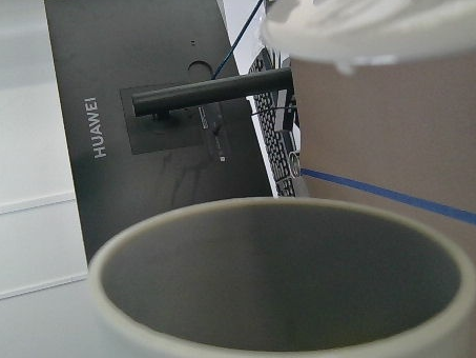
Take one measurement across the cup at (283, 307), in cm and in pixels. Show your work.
True size ≈ 8.7 cm
Edges: (96, 307), (472, 307)
Size in the image = 472 - 96 = 376 px
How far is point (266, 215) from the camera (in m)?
0.151
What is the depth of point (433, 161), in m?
0.445
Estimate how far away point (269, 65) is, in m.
1.075
